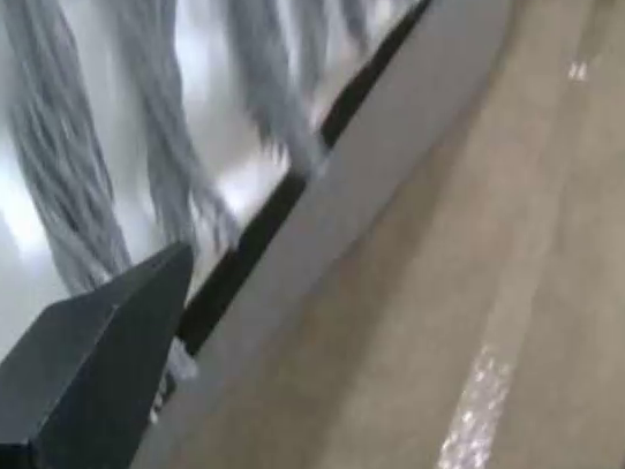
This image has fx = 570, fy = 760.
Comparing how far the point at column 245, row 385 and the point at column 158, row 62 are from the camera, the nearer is the point at column 158, row 62.
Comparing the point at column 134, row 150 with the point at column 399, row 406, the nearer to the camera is the point at column 134, row 150.
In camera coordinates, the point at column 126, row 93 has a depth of seven inches.
